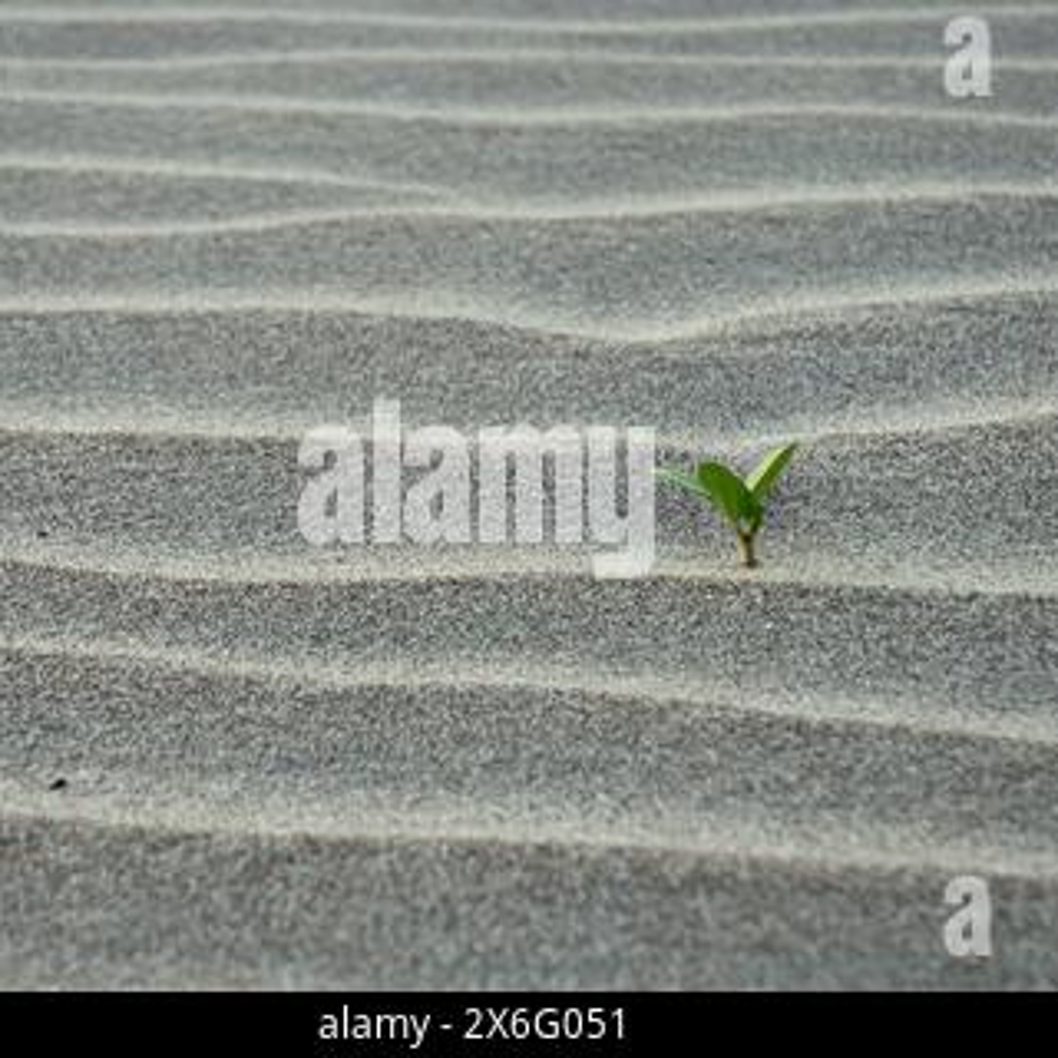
Q: The sprout in sand width?
[A] 0.087 metres
[B] 0.052 metres
A: [B] 0.052 metres
Q: From the camera, how far is the sprout in sand?
[A] 0.503 metres
[B] 0.766 metres
[C] 1.166 metres
A: [C] 1.166 metres
